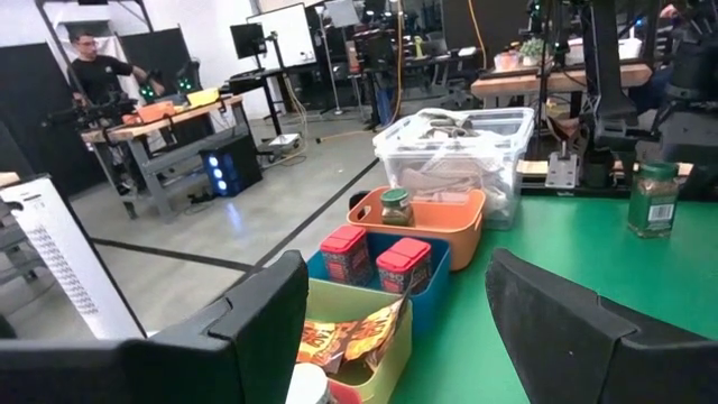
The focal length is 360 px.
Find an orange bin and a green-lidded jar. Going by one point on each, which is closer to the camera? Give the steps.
Orange bin: at (460, 214), depth ≈ 62.1 cm
Green-lidded jar: at (654, 194), depth ≈ 49.6 cm
Compare the depths: 49.6 < 62.1
Closer: green-lidded jar
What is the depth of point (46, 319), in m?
2.137
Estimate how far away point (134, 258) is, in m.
2.649
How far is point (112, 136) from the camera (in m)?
2.907
